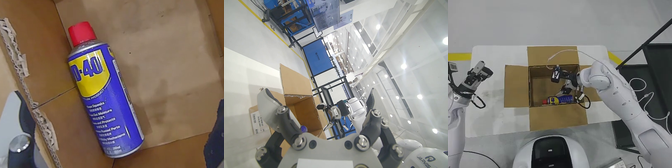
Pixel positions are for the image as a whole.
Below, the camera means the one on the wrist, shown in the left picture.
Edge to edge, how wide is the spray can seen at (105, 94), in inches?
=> I'd put it at 2.4 inches.
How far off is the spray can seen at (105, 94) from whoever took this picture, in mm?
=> 261 millimetres or so.
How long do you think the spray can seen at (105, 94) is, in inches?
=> Estimated 7.6 inches.
